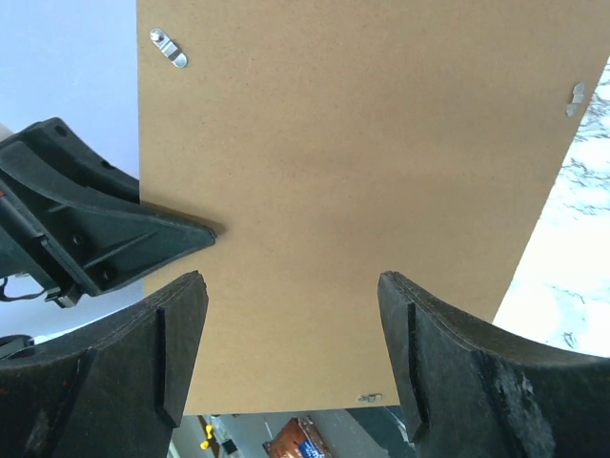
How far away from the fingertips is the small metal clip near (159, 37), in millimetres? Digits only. 142
